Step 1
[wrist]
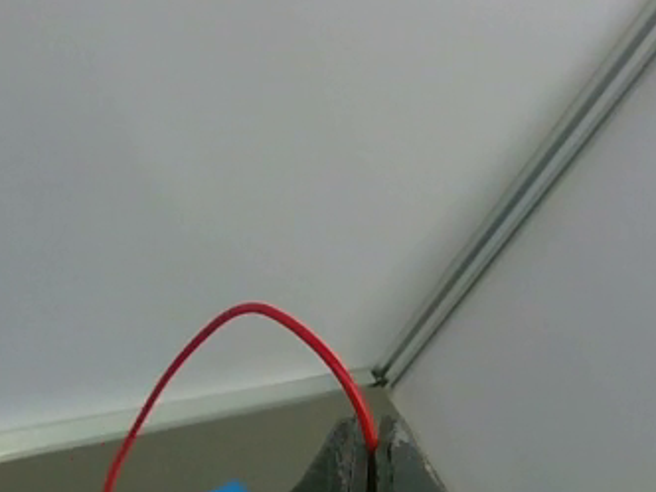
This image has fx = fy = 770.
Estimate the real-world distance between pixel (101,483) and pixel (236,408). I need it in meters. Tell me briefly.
I'd say 0.17 m.
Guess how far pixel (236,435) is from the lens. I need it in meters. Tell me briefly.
The camera is 0.77 m from pixel (236,435).
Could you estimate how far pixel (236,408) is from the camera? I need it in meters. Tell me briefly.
That's 0.80 m.
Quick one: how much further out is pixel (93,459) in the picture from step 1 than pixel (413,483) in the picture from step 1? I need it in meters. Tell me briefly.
0.58 m farther.
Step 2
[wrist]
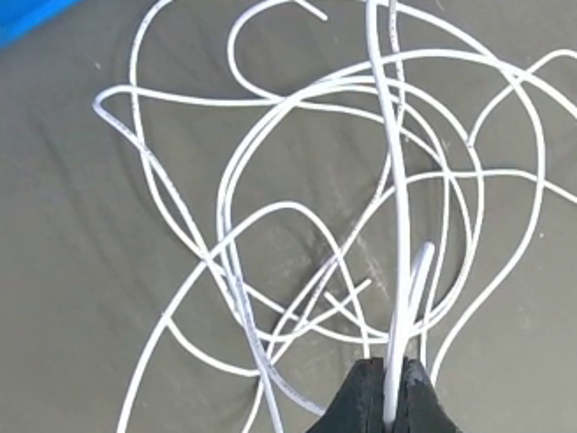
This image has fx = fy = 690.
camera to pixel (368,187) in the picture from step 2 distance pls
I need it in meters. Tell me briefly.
Pixel (368,187) in the picture from step 2 sits about 0.26 m away.
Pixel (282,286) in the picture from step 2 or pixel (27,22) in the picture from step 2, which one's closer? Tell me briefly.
Pixel (27,22) in the picture from step 2, I think.
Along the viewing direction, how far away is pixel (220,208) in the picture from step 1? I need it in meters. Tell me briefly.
Depth: 0.61 m.
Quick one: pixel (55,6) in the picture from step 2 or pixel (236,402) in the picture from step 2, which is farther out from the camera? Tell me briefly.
Pixel (236,402) in the picture from step 2, it's more distant.
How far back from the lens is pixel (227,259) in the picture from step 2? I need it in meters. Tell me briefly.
About 0.24 m.
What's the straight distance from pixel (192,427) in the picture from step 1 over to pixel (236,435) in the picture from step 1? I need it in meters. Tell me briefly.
My estimate is 0.05 m.
